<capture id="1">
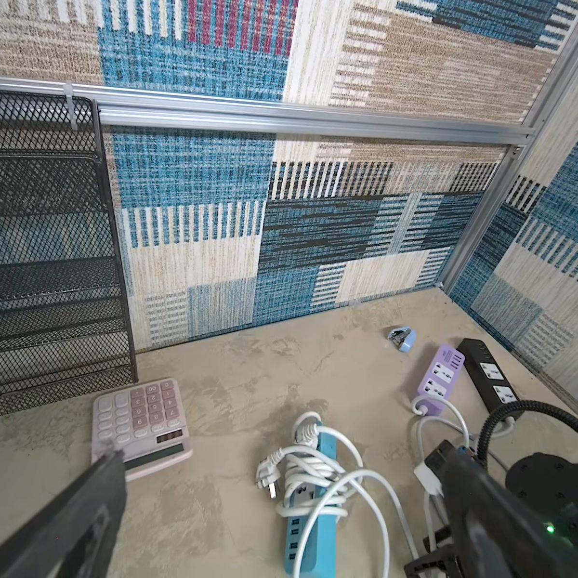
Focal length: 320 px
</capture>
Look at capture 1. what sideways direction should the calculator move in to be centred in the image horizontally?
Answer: Right.
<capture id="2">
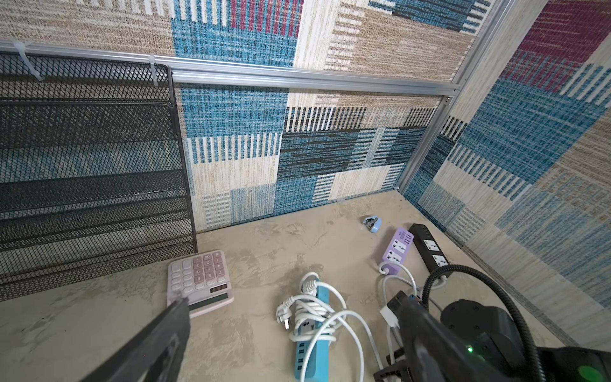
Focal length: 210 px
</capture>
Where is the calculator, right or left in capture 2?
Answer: Left.
